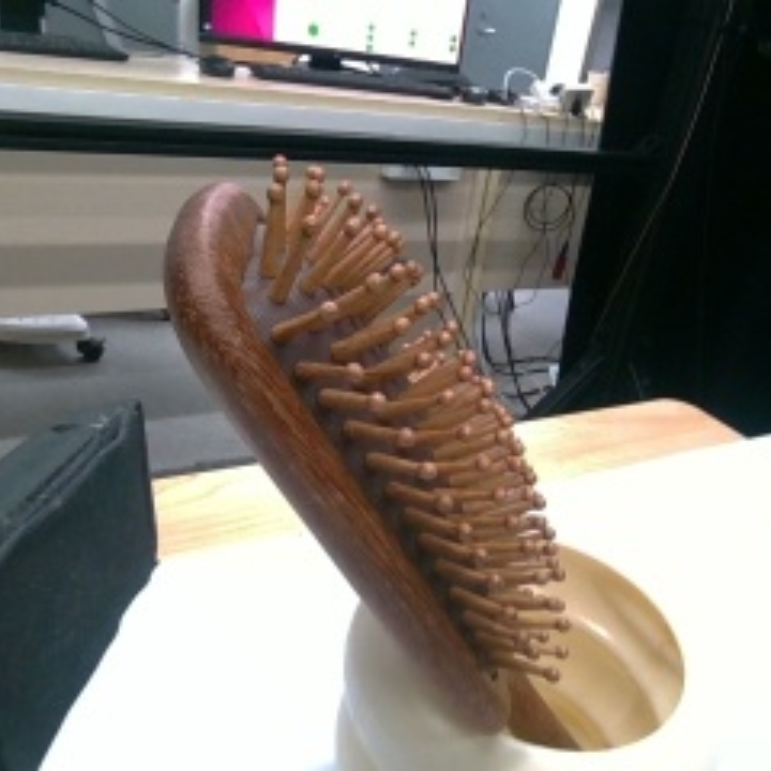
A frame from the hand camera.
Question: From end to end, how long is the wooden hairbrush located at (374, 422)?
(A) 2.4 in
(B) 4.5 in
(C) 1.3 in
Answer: (B)

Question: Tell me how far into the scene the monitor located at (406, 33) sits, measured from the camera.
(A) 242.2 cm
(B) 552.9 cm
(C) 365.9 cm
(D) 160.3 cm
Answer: (D)

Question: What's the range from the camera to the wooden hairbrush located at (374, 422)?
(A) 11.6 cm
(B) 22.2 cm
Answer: (A)

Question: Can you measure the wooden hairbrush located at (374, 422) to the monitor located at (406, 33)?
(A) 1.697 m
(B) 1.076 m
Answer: (A)

